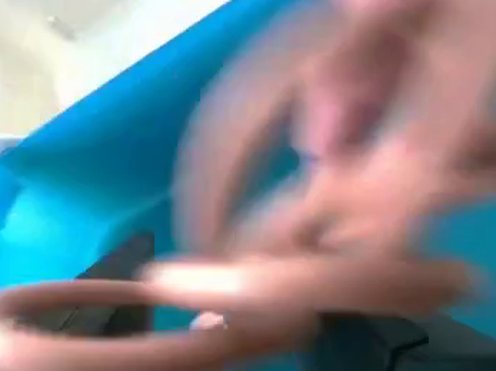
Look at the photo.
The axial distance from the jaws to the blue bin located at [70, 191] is 85 mm.
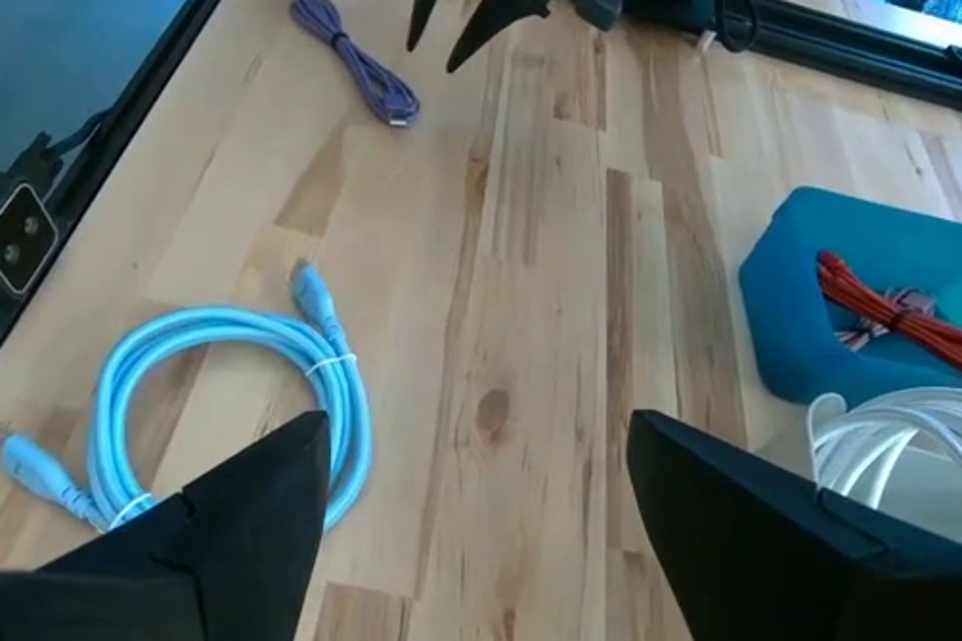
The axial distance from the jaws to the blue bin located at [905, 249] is 309 mm.
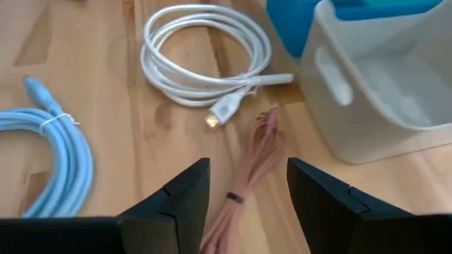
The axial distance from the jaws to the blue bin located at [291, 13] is 186 mm.
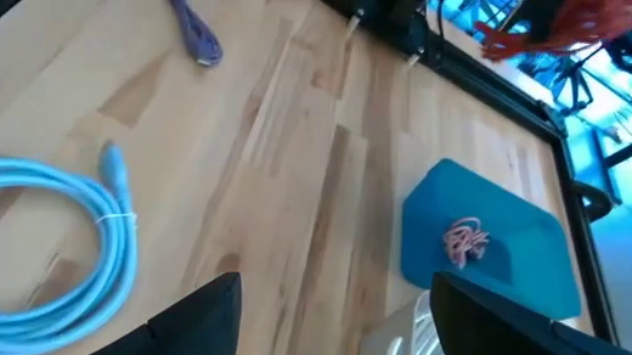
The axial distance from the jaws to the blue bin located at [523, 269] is 317 mm.
